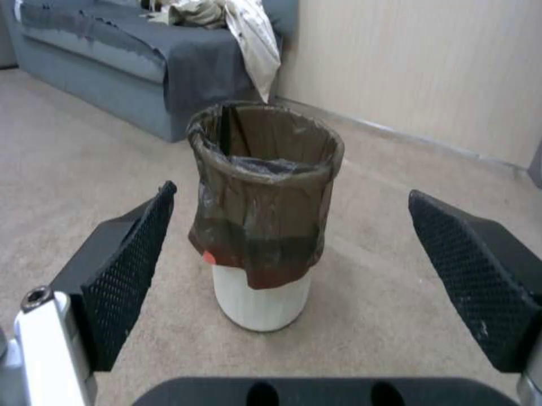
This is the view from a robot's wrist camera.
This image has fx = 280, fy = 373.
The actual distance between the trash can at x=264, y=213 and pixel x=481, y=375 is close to 44.1 centimetres.
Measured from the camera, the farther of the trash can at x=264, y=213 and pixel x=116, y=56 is pixel x=116, y=56.
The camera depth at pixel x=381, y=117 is 137.3 centimetres.
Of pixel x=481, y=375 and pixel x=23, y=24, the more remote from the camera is pixel x=23, y=24.
